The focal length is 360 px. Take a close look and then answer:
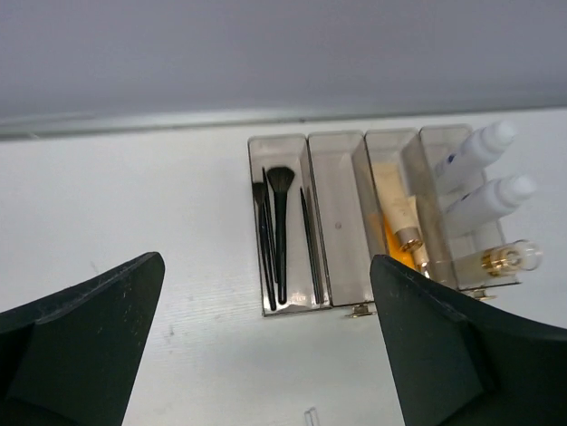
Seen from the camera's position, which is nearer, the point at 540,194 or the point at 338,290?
the point at 338,290

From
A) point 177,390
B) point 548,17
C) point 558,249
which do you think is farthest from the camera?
point 558,249

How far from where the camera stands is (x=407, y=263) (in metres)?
0.472

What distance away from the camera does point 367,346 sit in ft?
1.487

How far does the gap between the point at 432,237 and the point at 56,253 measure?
1.628 feet

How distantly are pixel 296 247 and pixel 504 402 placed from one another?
420 millimetres

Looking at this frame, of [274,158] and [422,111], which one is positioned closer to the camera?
[274,158]

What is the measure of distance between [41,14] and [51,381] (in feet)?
1.375

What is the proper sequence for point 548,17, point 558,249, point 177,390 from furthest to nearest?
point 558,249 → point 548,17 → point 177,390

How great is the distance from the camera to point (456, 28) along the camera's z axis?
0.449 metres

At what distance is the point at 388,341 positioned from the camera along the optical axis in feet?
0.412

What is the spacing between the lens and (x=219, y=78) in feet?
1.600

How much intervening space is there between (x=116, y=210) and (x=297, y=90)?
31.4cm

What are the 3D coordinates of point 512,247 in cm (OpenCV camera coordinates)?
(26.0, 4.0, 40.1)

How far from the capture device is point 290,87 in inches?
20.77

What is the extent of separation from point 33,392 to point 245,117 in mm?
513

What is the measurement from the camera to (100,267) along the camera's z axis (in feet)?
1.481

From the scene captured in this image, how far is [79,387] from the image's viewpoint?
8.7cm

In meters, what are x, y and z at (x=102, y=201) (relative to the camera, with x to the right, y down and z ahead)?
(-0.247, -0.015, 0.478)

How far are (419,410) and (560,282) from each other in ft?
1.784

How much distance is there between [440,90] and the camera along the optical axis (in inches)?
22.94

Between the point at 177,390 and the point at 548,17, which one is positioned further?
the point at 548,17

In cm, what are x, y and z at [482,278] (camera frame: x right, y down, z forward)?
(24.4, 8.1, 43.2)
